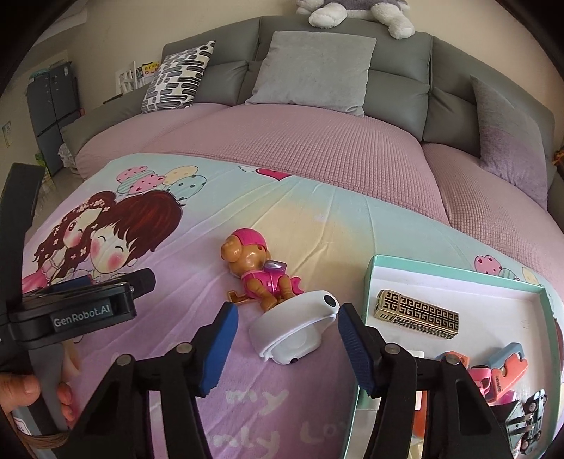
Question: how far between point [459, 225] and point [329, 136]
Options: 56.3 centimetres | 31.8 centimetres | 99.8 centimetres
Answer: 31.8 centimetres

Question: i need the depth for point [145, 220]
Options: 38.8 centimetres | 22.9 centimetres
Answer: 22.9 centimetres

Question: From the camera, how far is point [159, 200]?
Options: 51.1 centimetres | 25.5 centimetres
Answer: 25.5 centimetres

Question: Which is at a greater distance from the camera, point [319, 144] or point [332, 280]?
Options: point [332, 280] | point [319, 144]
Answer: point [319, 144]

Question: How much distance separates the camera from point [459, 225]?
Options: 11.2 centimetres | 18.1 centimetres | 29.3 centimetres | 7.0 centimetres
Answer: 29.3 centimetres

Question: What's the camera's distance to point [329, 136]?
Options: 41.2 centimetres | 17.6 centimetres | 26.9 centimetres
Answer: 41.2 centimetres

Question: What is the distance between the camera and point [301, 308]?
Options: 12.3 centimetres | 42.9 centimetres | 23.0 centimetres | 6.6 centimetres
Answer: 12.3 centimetres

